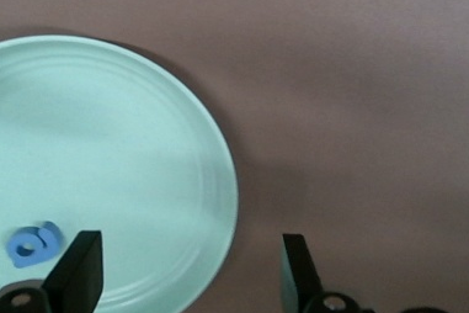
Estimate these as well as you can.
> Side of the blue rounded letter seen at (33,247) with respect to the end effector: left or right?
left
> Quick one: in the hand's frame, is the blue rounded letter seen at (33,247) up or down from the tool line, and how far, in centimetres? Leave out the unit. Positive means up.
-4.9
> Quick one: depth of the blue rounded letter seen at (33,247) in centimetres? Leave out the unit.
30.0
